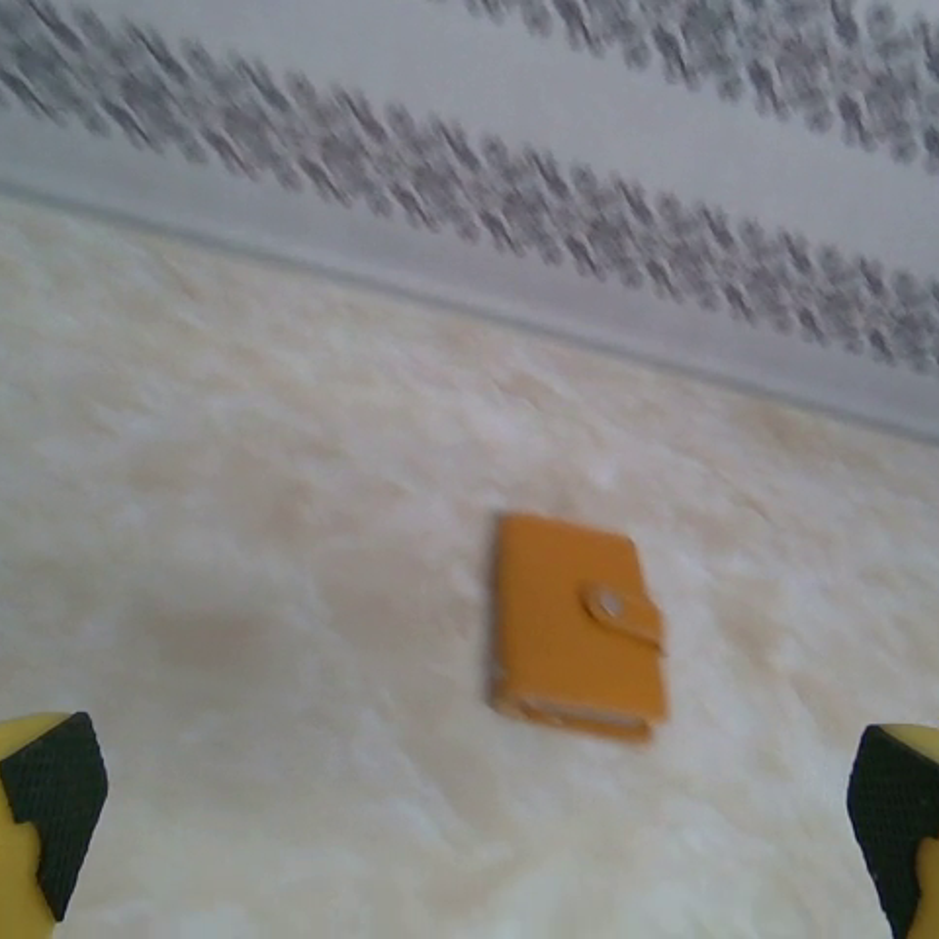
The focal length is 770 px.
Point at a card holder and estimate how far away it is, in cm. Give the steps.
Location: (576, 648)
Edges: (492, 626), (665, 629)
Span in the image = √((665 - 492)² + (629 - 626)²) = 173 px
Real span ≈ 8.4 cm
Depth = focal length · real span / span in the image = 770 · 8.4 / 173 = 37.4 cm
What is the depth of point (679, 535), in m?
0.438
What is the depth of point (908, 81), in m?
0.443
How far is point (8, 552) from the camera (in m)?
0.313
